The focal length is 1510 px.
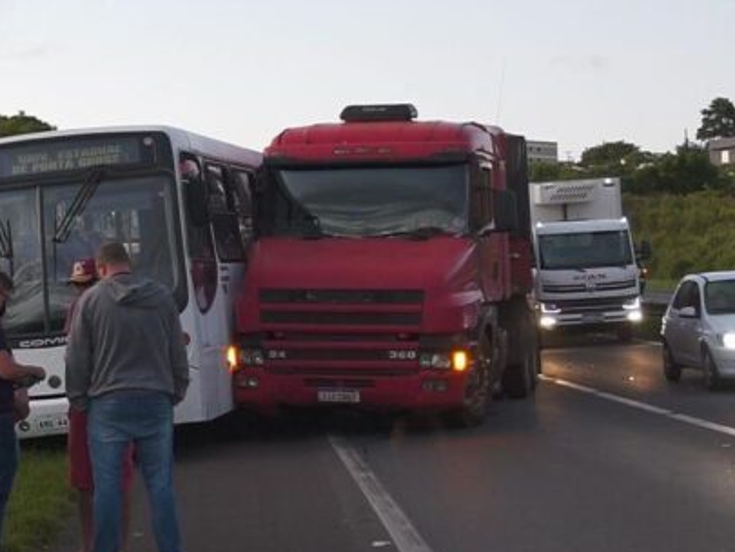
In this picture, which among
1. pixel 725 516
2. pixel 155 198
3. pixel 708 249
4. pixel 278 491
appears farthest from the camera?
pixel 708 249

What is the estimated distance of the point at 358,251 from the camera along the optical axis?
51.7 feet

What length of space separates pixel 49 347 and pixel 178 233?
166cm

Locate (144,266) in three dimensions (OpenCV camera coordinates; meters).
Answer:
(-2.16, -0.10, 14.56)

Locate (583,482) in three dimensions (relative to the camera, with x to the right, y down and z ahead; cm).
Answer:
(174, 166, 1217)

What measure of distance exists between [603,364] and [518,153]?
7.18 meters

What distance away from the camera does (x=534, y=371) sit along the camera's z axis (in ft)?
70.0

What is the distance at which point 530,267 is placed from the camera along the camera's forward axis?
21468 millimetres

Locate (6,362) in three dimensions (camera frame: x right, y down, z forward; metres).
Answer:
(-2.04, 0.49, 8.48)

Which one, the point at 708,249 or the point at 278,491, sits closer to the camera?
the point at 278,491

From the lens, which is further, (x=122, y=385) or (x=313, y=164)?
(x=313, y=164)

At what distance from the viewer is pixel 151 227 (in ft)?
47.9

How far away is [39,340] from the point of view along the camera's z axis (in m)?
14.5

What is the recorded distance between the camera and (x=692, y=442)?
14.6m

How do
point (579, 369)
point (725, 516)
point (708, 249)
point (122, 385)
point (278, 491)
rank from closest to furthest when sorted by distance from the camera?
point (122, 385)
point (725, 516)
point (278, 491)
point (579, 369)
point (708, 249)

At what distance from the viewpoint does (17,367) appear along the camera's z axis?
854 centimetres

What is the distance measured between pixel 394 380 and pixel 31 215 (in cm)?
399

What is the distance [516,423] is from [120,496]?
30.0 feet

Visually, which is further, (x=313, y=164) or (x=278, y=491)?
(x=313, y=164)

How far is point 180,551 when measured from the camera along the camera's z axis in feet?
28.4

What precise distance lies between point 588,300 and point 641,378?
8480mm

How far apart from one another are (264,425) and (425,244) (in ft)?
11.1

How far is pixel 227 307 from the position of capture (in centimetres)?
1584
